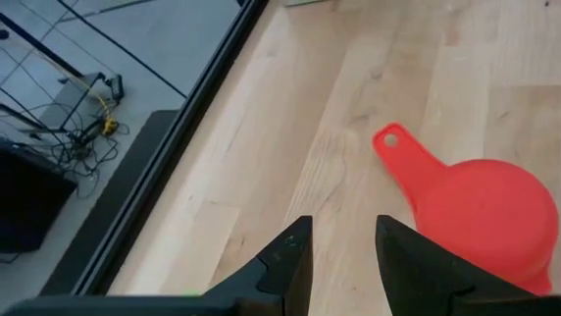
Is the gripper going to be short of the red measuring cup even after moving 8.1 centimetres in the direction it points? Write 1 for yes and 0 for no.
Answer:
0
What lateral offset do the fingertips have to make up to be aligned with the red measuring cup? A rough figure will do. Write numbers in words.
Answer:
Right eight centimetres.
